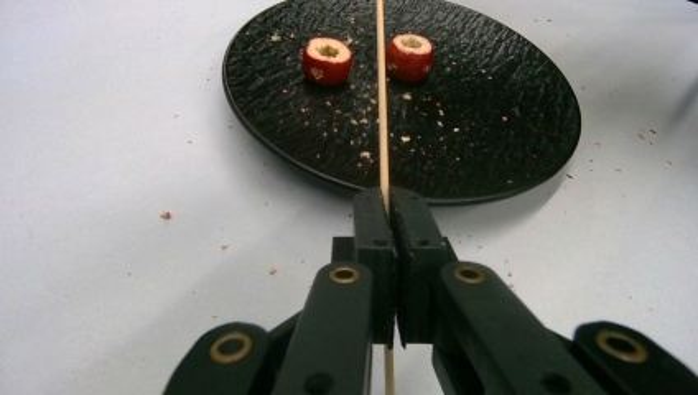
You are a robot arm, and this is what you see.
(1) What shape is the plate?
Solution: The plate is round.
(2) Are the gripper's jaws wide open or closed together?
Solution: The gripper's jaws are closed together around a thin stick.
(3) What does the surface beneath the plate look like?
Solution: It is a plain white surface with small crumbs scattered on it.
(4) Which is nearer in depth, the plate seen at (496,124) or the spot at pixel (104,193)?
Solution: The spot at pixel (104,193)
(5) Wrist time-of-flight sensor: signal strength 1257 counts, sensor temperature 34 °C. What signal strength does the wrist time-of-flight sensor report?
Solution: The sensor reports a signal strength of 1257 counts.
